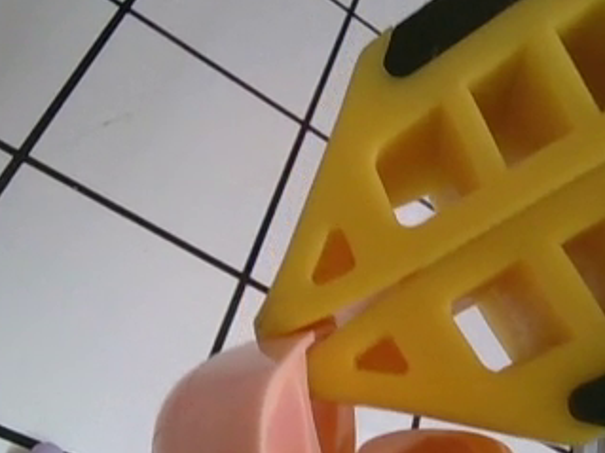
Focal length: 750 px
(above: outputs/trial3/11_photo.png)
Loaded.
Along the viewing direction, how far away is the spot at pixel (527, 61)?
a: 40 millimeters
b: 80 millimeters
b: 80 millimeters
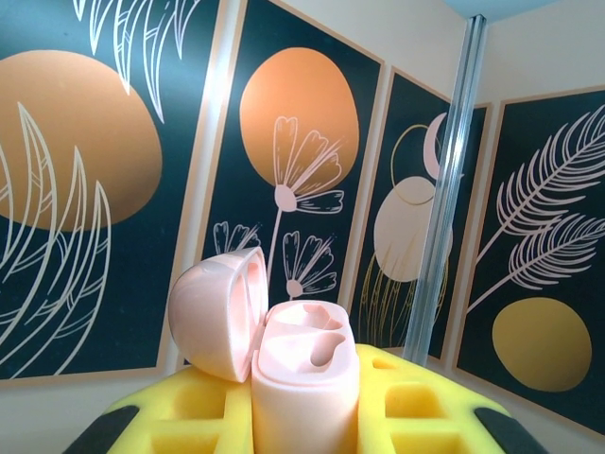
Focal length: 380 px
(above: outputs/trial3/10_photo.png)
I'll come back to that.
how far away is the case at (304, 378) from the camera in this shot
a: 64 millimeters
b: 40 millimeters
a: 64 millimeters
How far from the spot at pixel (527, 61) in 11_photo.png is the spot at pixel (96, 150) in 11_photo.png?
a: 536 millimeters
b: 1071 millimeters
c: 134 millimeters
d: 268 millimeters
d: 268 millimeters
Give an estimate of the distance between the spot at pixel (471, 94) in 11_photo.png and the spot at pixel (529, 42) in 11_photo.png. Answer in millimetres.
8 millimeters
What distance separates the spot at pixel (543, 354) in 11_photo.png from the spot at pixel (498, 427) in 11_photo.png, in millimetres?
9 millimeters
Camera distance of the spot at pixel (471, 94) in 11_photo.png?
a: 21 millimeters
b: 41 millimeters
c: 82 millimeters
c: 82 millimeters
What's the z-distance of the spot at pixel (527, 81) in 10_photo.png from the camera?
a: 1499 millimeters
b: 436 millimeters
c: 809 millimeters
c: 809 millimeters
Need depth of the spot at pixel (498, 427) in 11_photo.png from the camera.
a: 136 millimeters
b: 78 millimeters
b: 78 millimeters
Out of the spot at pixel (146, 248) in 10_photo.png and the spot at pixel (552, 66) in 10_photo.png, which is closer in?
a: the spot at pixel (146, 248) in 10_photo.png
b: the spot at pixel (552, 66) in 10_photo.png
a: the spot at pixel (146, 248) in 10_photo.png
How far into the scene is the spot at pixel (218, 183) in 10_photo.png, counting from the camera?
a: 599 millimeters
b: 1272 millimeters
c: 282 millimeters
a: 599 millimeters
